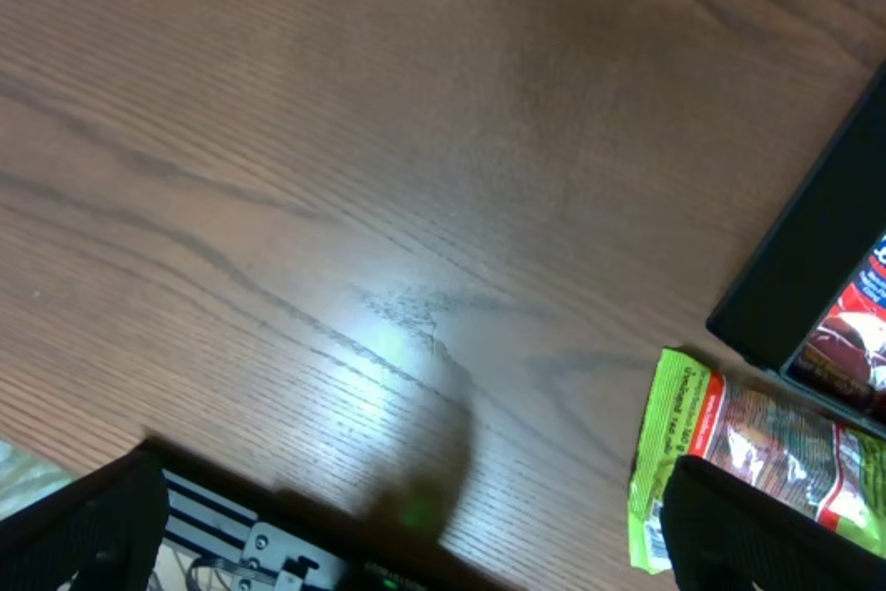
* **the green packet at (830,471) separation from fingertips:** 0.310 m
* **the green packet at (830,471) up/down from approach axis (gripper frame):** down: 0.145 m
